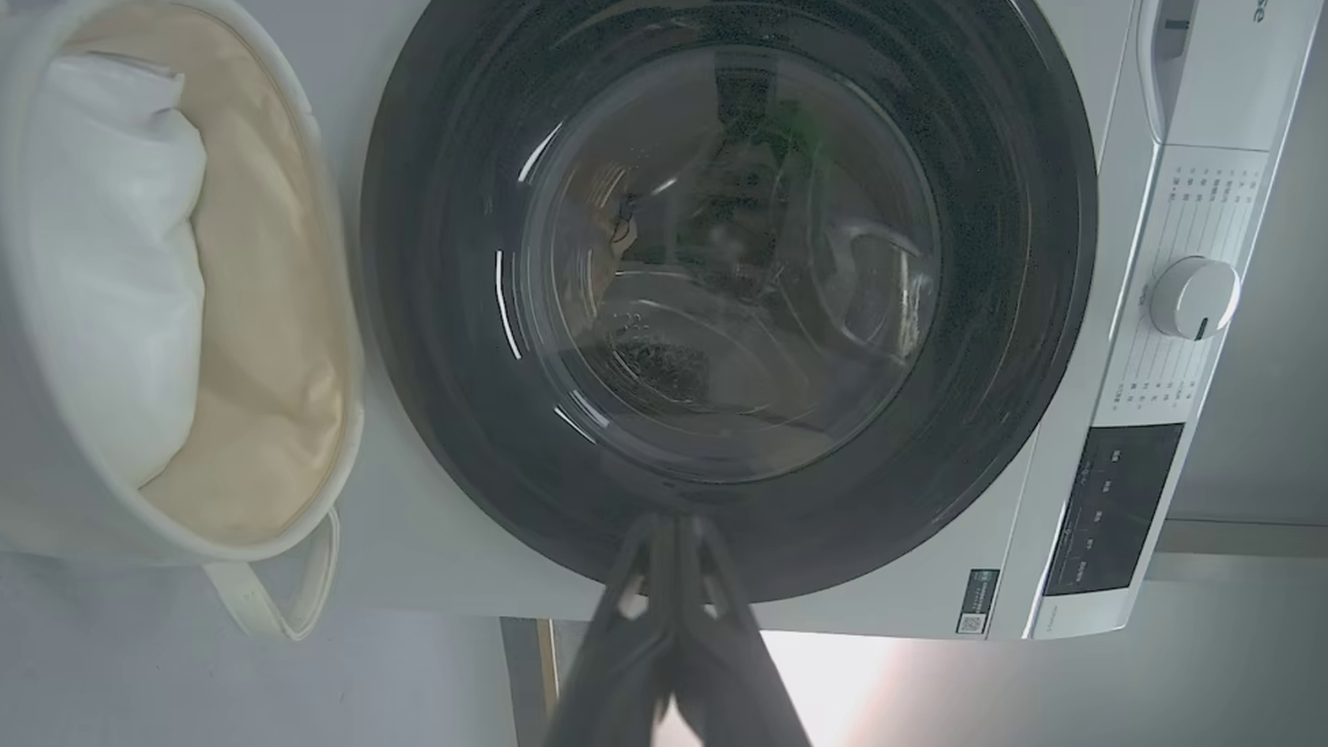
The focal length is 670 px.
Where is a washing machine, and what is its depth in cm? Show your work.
Location: (804, 245)
Edge pixels: (359, 298), (1232, 313)
Apparent size = √((1232 - 359)² + (313 - 298)²) = 873 px
True size ≈ 60.7 cm
Depth = focal length · true size / apparent size = 670 · 60.7 / 873 = 46.6 cm
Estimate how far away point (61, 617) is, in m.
0.501
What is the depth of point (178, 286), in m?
0.470
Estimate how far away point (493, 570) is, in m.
0.608
